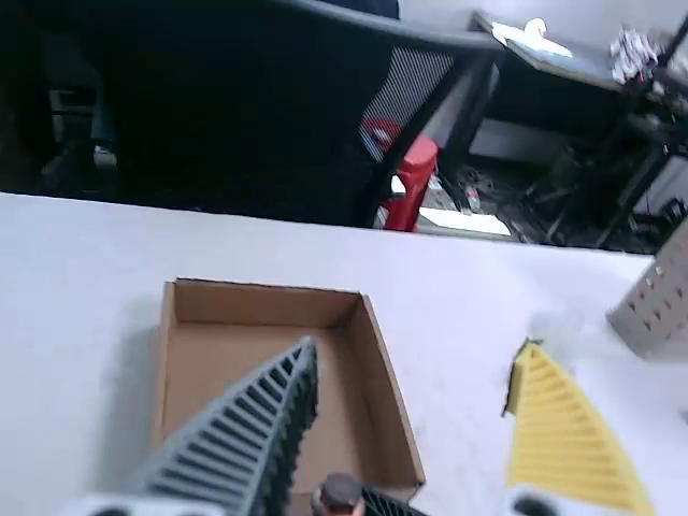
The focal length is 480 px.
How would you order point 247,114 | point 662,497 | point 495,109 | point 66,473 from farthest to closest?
point 495,109, point 247,114, point 662,497, point 66,473

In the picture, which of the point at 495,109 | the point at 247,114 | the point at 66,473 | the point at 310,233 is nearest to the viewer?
the point at 66,473

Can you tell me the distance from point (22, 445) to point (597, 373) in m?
0.451

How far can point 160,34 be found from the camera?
22.88 inches

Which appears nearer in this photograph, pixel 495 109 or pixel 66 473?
pixel 66 473

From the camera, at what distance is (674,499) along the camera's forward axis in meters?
0.364

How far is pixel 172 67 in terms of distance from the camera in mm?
616

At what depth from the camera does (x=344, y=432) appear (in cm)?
34.1

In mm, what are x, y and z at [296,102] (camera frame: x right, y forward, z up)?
(-69, 672, 218)

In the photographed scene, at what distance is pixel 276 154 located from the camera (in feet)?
2.406

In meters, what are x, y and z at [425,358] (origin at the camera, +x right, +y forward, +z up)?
(0.066, 0.402, -0.082)

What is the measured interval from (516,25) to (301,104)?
5.614ft

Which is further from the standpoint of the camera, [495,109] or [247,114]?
[495,109]

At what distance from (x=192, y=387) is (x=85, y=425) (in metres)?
0.068

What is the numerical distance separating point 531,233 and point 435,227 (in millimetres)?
456

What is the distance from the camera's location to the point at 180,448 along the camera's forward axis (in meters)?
0.088

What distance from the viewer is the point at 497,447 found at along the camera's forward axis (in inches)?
14.00

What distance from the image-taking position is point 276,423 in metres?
0.096

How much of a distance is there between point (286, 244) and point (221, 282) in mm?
118

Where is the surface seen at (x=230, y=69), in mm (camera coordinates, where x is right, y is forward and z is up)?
(-148, 625, 244)

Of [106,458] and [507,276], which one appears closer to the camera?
[106,458]

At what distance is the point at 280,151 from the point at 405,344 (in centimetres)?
42.4

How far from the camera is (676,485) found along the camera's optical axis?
37.4 cm
